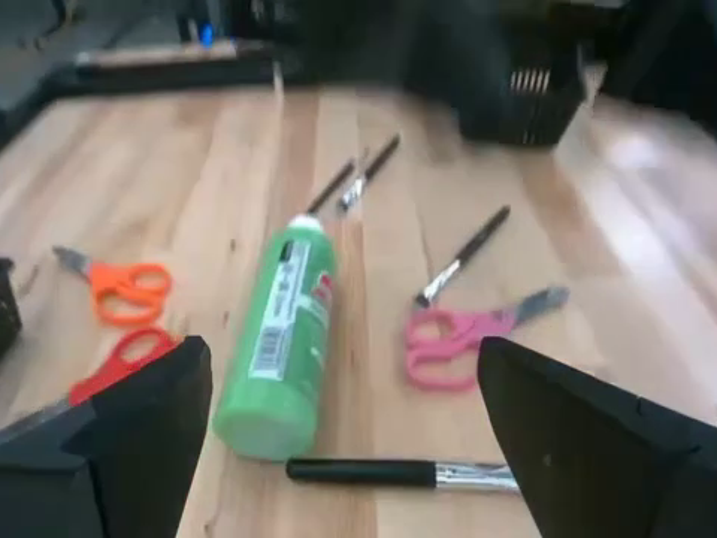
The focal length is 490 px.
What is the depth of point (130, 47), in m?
3.056
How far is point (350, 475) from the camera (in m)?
0.230
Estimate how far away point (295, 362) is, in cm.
23.0
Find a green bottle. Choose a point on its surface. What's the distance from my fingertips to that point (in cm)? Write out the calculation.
Where the fingertips would meet: at (355, 357), depth ≈ 11.0 cm
Green bottle: at (266, 416), depth ≈ 21.4 cm
Ahead = object depth - fingertip depth = 21.4 - 11.0 = 10.4 cm
Right of the fingertips ≈ -3.0 cm
Down from the fingertips ≈ 4.4 cm
Straight-line distance = sqrt(ahead^2 + right^2 + down^2) = sqrt(10.4^2 + (-3.0)^2 + 4.4^2) = 11.7 cm
